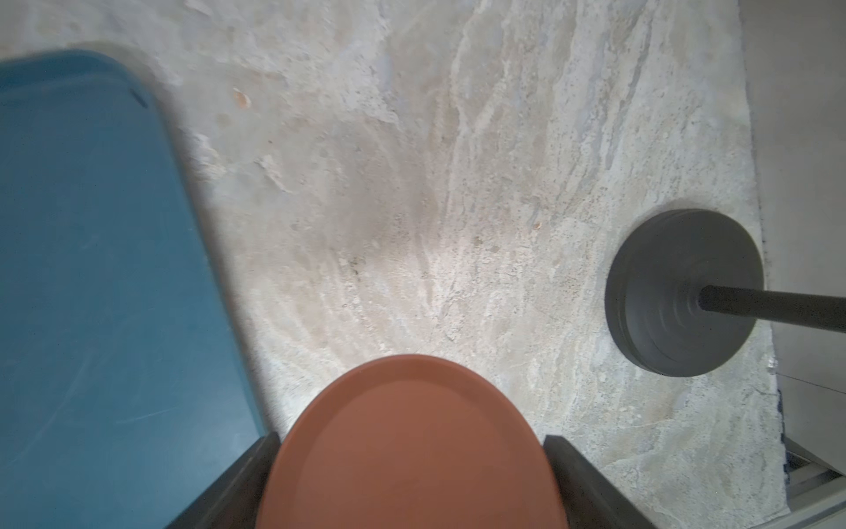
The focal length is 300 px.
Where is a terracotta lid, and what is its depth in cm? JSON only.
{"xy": [468, 474], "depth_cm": 7.5}
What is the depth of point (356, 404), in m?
0.081
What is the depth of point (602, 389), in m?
0.226
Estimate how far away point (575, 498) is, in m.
0.075
